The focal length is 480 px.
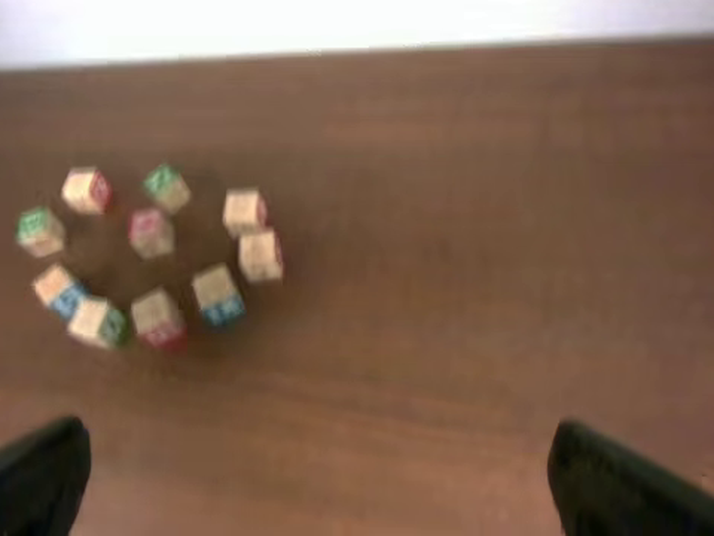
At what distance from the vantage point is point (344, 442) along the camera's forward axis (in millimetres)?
353

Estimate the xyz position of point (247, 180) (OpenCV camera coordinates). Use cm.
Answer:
(-11.3, -8.9, 48.8)

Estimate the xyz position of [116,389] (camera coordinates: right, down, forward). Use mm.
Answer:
(-202, 102, 390)

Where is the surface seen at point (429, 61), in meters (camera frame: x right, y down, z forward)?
(0.079, -0.230, 0.544)

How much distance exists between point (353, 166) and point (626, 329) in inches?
10.77

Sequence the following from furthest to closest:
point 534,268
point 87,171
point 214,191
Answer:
point 87,171 → point 214,191 → point 534,268

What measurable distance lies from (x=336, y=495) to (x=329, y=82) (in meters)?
0.425

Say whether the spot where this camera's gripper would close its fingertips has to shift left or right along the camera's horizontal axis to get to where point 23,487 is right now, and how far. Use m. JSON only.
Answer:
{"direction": "left", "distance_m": 0.044}

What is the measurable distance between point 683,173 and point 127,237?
0.516 metres

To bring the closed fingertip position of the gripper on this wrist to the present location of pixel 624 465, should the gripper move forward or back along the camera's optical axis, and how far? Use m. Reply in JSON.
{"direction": "back", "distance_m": 0.017}

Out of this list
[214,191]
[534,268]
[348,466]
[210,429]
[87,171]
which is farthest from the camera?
[87,171]

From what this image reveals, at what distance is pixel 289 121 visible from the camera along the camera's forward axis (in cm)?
52.3

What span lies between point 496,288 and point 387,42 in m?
0.325

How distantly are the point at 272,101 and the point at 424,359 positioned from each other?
341 millimetres

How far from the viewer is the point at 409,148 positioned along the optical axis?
0.486 meters

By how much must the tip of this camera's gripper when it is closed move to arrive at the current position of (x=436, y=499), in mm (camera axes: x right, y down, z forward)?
(61, 121, 235)

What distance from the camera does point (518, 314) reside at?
1.274ft

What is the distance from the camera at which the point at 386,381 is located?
1.222 feet

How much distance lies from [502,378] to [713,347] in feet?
0.487

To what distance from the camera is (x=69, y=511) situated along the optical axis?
3.30 inches

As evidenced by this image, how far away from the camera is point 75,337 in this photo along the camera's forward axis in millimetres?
418

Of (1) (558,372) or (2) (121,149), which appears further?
(2) (121,149)

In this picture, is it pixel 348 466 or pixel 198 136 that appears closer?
pixel 348 466

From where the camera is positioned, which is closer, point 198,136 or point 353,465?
point 353,465

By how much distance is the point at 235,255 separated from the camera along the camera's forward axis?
0.444 m

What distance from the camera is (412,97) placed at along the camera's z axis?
20.45 inches

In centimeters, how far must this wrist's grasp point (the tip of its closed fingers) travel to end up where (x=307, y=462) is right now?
27.7
